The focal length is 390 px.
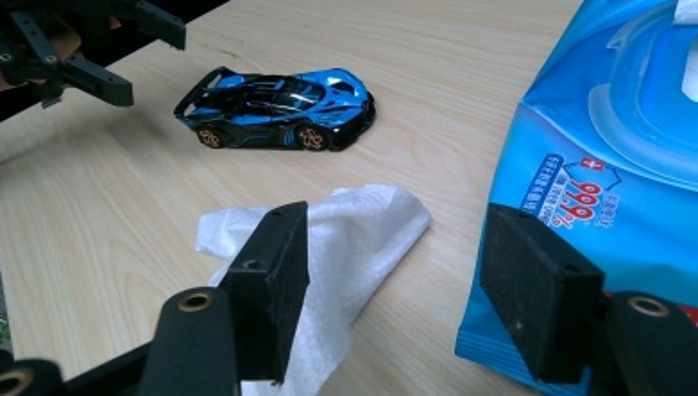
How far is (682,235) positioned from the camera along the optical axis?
0.100 m

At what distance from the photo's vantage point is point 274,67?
386 mm

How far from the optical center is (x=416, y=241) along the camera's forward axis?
19.6 centimetres

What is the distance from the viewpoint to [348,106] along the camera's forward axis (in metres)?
0.269

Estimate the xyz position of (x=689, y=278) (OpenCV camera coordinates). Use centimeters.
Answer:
(8.4, 2.0, 9.3)

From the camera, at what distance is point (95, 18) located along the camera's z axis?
12.32 inches

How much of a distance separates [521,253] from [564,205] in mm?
45

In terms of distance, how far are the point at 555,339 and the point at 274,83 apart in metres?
0.268

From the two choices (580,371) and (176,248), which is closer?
(580,371)

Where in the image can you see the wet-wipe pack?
(632, 167)

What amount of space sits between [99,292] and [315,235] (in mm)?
151

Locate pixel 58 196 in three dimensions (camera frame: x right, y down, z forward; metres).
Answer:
(-0.238, -0.001, 0.322)

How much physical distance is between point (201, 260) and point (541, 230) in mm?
196

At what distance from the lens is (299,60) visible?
0.383 meters

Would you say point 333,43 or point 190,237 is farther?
point 333,43

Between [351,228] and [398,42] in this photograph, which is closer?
[351,228]

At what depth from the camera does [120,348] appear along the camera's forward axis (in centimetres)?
19.9

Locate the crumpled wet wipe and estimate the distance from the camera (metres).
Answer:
[337,248], 0.172 metres

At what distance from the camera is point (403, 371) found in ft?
0.506
